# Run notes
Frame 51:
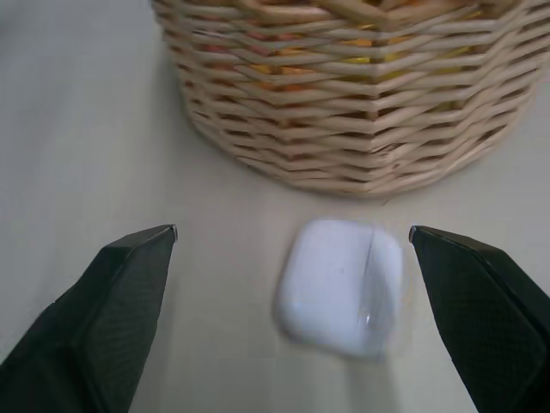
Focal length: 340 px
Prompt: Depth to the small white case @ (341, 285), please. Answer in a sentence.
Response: By my estimate, the small white case @ (341, 285) is 14.1 cm from the camera.

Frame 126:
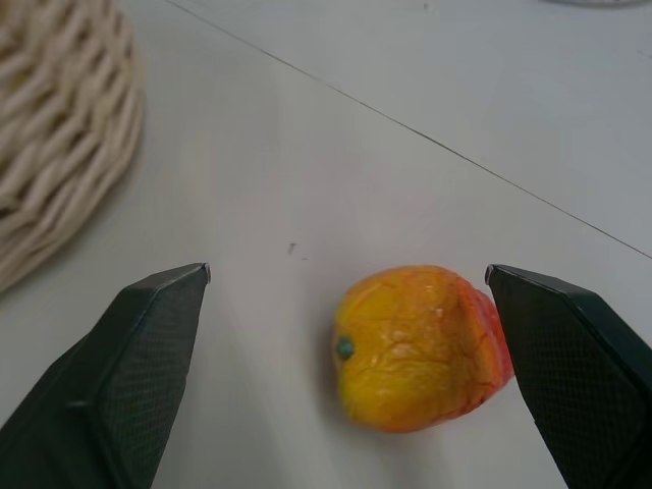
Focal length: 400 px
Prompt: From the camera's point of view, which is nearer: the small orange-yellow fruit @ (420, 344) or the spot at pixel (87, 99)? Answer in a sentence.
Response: Of the two, the small orange-yellow fruit @ (420, 344) and the spot at pixel (87, 99), the one nearest the camera is the small orange-yellow fruit @ (420, 344).

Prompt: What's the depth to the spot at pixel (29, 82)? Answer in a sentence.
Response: The spot at pixel (29, 82) has a depth from the camera of 10.5 cm.

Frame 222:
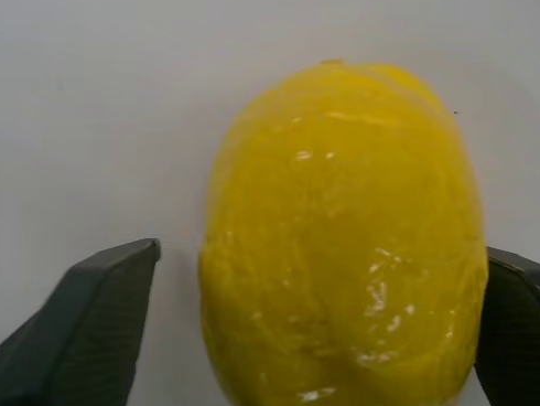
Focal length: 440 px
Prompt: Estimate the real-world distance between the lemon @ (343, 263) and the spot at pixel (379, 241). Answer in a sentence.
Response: The direct distance between the lemon @ (343, 263) and the spot at pixel (379, 241) works out to 0.6 cm.

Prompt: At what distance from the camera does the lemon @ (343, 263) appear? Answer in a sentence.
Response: The lemon @ (343, 263) has a depth from the camera of 6.4 cm.

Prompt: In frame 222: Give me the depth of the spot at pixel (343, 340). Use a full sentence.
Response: The distance from the camera to the spot at pixel (343, 340) comes out to 6.3 cm.

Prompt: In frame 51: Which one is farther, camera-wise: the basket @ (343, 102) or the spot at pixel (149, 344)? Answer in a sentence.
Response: Checking the basket @ (343, 102) against the spot at pixel (149, 344), the farther from the camera turns out to be the basket @ (343, 102).

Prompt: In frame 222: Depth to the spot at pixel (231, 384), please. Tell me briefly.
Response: The spot at pixel (231, 384) sits 7.1 cm from the camera.

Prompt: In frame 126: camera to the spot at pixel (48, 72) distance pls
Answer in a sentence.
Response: Looking through the camera, the spot at pixel (48, 72) is about 10.9 cm away.

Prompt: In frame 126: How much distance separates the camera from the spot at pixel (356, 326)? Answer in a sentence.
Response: Measured from the camera, the spot at pixel (356, 326) is 10.8 cm away.

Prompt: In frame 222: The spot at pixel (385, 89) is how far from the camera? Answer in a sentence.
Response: The range from the camera to the spot at pixel (385, 89) is 7.5 cm.

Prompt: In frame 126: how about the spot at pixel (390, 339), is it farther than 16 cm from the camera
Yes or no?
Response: No

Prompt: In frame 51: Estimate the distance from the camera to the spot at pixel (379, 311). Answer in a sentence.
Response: The estimated depth of the spot at pixel (379, 311) from the camera is 13.5 cm.

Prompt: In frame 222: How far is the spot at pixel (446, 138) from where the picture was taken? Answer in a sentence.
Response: The scene depth at the spot at pixel (446, 138) is 7.5 cm.

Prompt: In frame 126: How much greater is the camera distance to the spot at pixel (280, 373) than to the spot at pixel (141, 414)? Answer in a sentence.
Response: From the camera, the spot at pixel (280, 373) is more distant than the spot at pixel (141, 414) by 6.7 cm.

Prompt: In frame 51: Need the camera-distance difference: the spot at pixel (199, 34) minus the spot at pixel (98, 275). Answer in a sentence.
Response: The spot at pixel (199, 34) is more remote from the camera than the spot at pixel (98, 275) by 7.1 cm.

